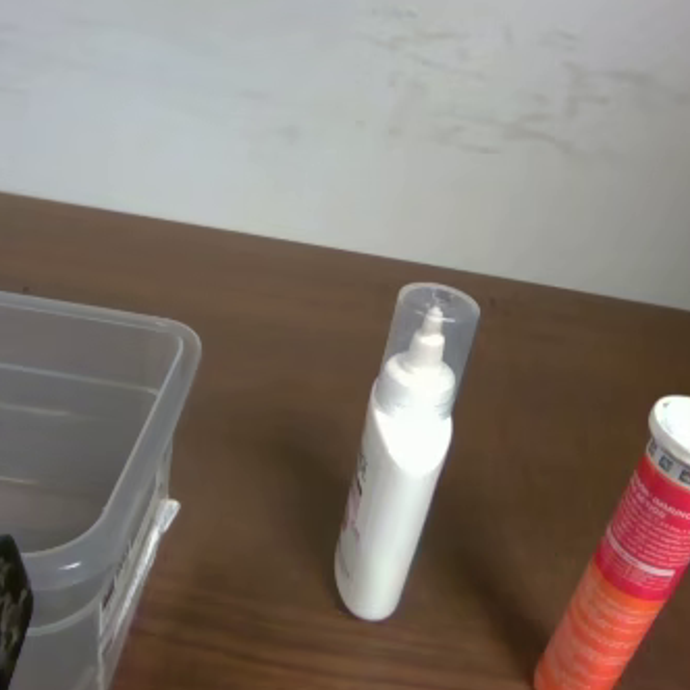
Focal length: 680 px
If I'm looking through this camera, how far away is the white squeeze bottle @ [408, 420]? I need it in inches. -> 9.3 in
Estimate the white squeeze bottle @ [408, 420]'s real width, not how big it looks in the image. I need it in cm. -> 3.0 cm
